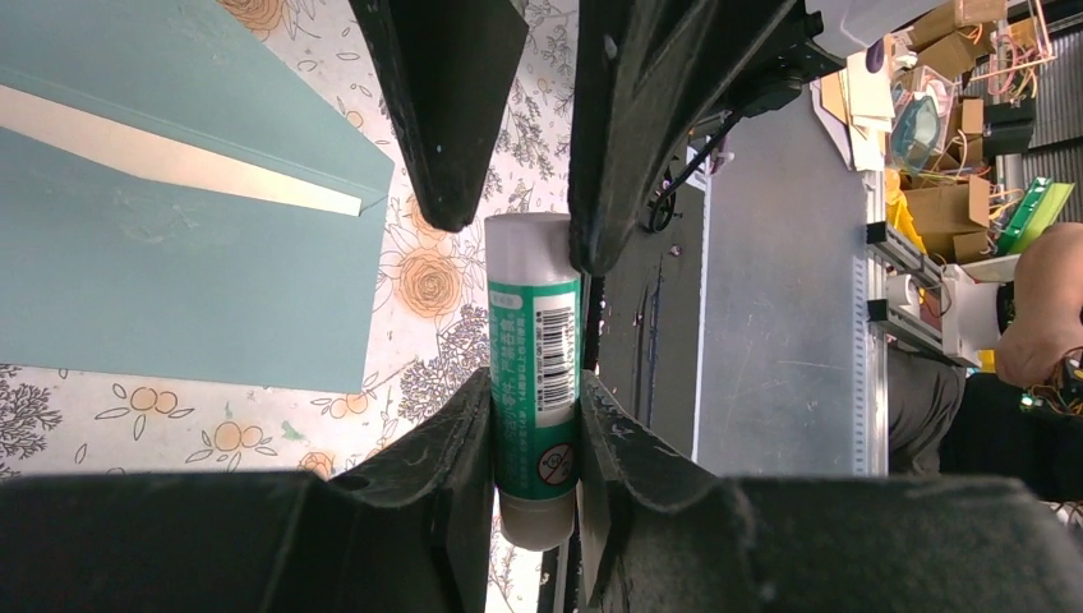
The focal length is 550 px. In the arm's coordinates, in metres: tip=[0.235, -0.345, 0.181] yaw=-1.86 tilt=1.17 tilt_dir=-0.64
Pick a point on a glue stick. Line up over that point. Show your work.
Glue stick: at (535, 326)
Where the gripper would land: (329, 391)
Error right in the picture ≈ -0.027 m, ignoring height (the point only appears right of the landing spot because of the viewpoint)
Error up in the picture ≈ 0.009 m
Picture right, in the arm's axes = (cos(yaw), sin(yaw)) = (cos(-1.86), sin(-1.86)) = (-0.285, -0.958)
Picture up, in the arm's axes = (-sin(yaw), cos(yaw)) = (0.958, -0.285)
Move = error right × picture right + error up × picture up = -0.027 × (-0.285, -0.958) + 0.009 × (0.958, -0.285) = (0.016, 0.023) m
Target = tip + move = (0.235, -0.345) + (0.016, 0.023) = (0.251, -0.322) m
Distance to move = √(0.016² + 0.023²) = 0.028 m
Lined up before moving (within 0.02 m)? 0.028 ≥ 0.02, so no
